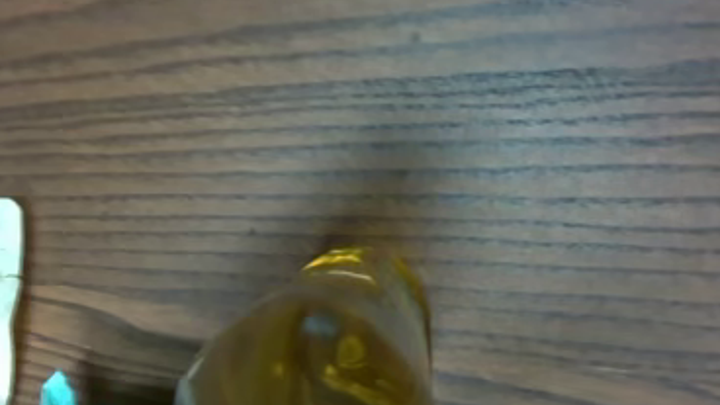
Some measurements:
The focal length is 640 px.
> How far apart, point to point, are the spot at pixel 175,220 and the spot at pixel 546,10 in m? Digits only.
0.143
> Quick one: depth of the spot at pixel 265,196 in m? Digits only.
0.219
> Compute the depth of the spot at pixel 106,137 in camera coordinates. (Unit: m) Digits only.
0.224
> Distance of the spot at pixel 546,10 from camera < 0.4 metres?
yes
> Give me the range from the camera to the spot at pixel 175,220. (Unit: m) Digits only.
0.222
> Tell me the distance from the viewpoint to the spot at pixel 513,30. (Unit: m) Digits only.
0.212
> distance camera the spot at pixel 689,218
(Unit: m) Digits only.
0.207
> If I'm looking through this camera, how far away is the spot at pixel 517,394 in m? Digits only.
0.211
